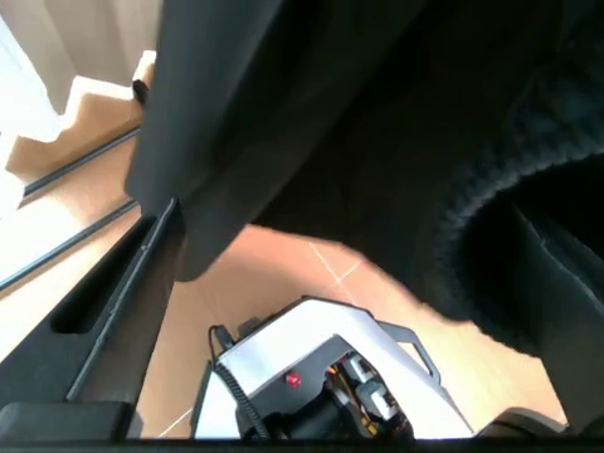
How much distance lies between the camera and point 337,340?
2.937 feet

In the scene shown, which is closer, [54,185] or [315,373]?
[315,373]

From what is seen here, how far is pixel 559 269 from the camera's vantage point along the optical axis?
117 millimetres

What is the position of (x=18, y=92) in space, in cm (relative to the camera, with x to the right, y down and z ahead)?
(-42.6, -20.2, 62.3)

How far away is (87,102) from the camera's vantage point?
1121mm

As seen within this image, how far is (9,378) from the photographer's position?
0.094m

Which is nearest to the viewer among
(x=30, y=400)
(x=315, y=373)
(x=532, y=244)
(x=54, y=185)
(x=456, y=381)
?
(x=30, y=400)

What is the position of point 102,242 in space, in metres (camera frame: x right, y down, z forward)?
(-0.504, 0.040, 1.051)

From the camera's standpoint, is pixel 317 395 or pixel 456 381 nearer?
pixel 317 395

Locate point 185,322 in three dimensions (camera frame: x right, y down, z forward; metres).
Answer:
(-0.304, 0.253, 1.088)

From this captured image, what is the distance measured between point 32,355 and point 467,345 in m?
1.420

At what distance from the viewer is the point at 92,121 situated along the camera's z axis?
1111mm

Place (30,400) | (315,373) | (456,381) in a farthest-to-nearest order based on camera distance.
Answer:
(456,381)
(315,373)
(30,400)

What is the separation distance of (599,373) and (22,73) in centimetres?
75.8

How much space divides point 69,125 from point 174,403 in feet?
2.535

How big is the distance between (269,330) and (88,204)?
57.7 centimetres

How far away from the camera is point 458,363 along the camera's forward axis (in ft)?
4.275

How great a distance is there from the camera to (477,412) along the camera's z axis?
1.282m

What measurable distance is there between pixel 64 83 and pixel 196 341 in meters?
0.740

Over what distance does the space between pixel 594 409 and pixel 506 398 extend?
4.811ft

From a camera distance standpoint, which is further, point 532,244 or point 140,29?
point 140,29

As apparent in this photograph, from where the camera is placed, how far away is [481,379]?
1.320 m

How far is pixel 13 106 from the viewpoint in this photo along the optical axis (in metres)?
0.639
